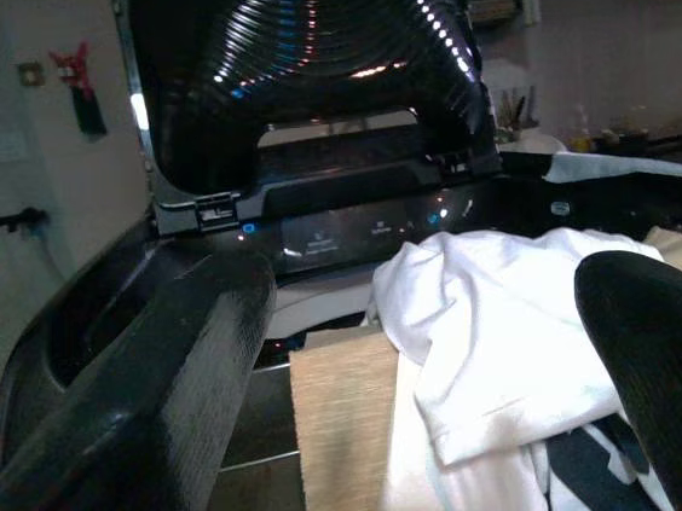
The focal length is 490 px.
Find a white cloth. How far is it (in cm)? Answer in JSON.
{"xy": [477, 306], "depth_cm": 26.9}
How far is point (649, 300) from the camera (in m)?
0.080
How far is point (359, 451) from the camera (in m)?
0.266
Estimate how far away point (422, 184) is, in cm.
68.6
